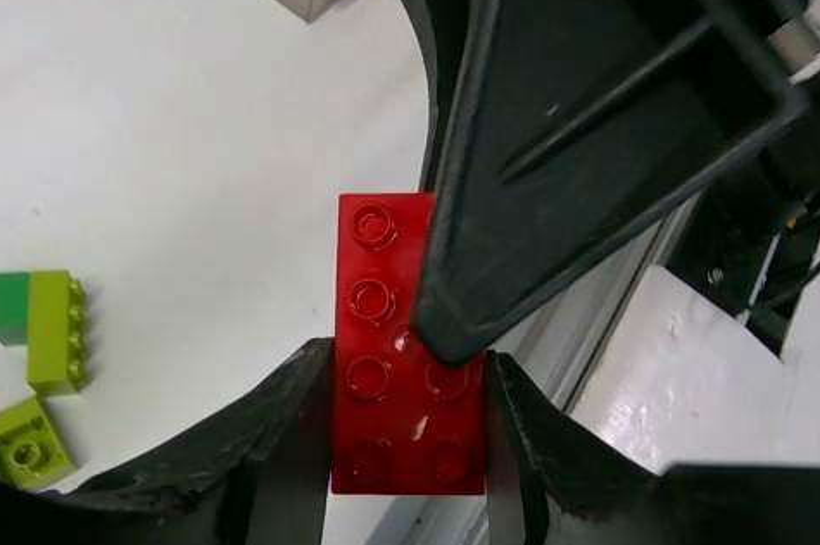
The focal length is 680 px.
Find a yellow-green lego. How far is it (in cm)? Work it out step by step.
Pixel: (54, 319)
Edge pixels: (56, 271), (56, 394)
Size in pixels = 394 − 271 = 123 px
Actual size ≈ 6.7 cm
Depth = focal length × actual size / size in pixels = 680 × 6.7 / 123 = 37.0 cm
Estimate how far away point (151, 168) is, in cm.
44.5
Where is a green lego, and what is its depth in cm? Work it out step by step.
Pixel: (9, 288)
Edge pixels: (8, 273), (8, 345)
Size in pixels = 345 − 273 = 72 px
Actual size ≈ 4.0 cm
Depth = focal length × actual size / size in pixels = 680 × 4.0 / 72 = 37.8 cm
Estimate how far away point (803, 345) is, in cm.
54.4
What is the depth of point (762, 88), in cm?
12.2
